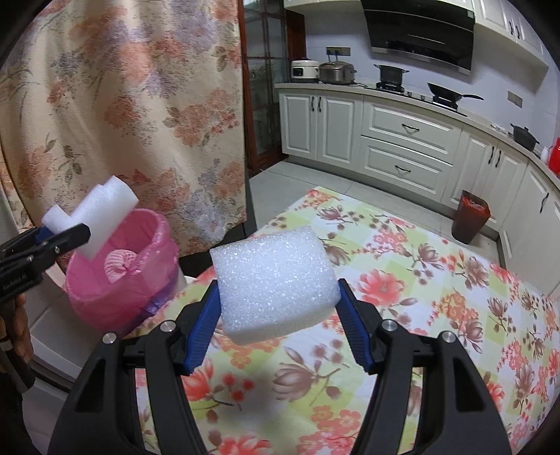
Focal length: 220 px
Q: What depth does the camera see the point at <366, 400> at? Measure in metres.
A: Close to 0.178 m.
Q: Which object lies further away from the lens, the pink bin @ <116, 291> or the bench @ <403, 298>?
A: The bench.
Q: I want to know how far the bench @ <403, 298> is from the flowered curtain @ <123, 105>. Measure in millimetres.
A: Roughly 604 mm.
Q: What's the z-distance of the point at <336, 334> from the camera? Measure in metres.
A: Roughly 0.252 m from the viewpoint.
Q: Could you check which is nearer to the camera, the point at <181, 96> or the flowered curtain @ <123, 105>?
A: That's the flowered curtain @ <123, 105>.
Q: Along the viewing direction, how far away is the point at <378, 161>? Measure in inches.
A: The depth is 57.3 in.
